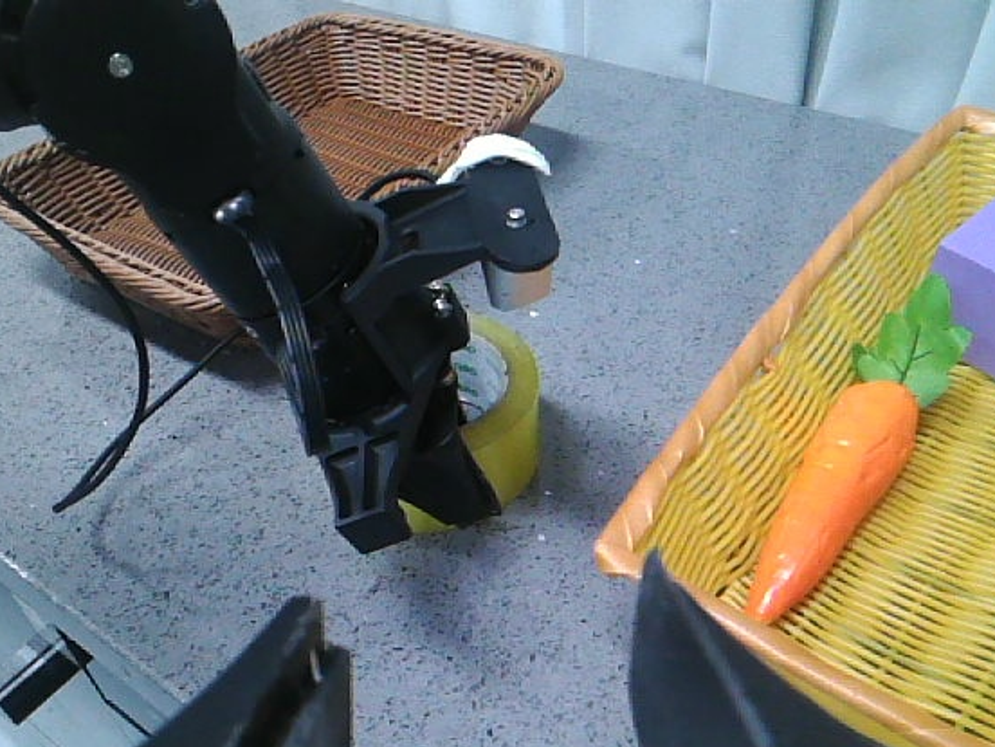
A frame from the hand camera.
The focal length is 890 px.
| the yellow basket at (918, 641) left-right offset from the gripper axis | Right 0.17 metres. |
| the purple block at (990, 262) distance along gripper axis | 0.32 metres. |
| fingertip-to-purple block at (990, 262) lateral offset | Right 0.24 metres. |
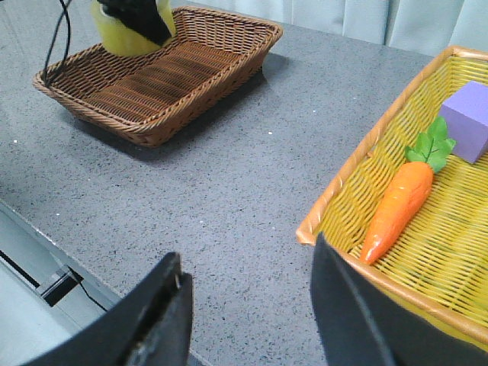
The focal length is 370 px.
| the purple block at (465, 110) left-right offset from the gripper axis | Right 0.24 metres. |
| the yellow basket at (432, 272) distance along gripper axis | 0.20 metres. |
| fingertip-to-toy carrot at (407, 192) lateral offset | Right 0.16 metres. |
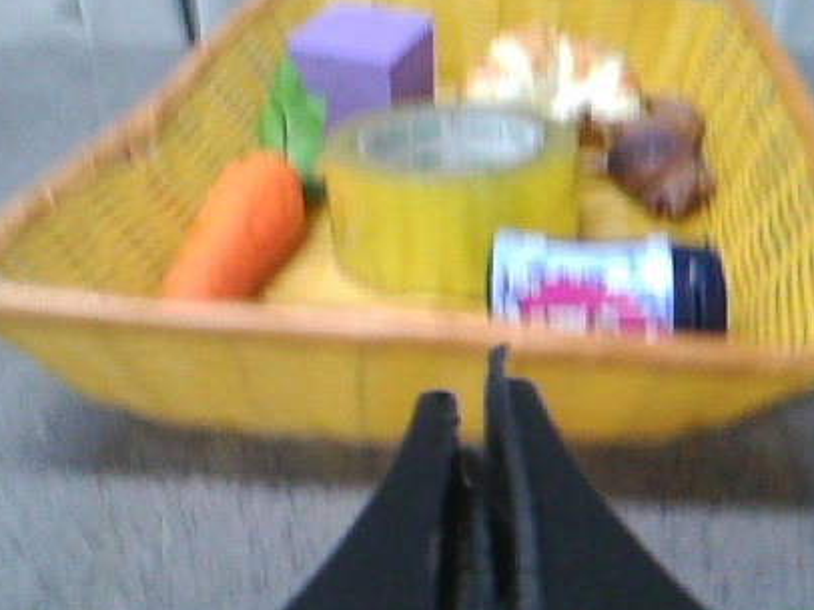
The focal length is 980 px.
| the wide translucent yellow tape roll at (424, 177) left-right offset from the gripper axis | Left 0.02 metres. |
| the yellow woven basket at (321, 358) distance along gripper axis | 0.15 metres. |
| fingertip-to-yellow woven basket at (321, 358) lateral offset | Left 0.04 metres. |
